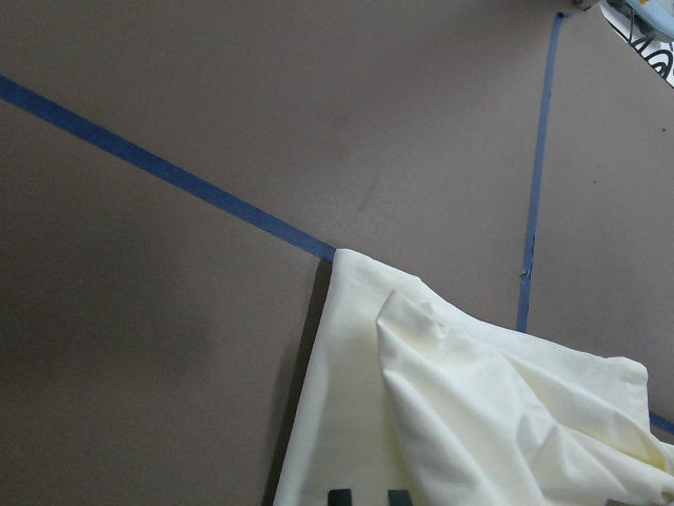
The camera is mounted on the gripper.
distance camera to the spot at (339, 218): 11.4 inches.
distance from camera to the spot at (119, 54): 9.6 inches.
the spot at (98, 471) observed depth: 7.9 inches.
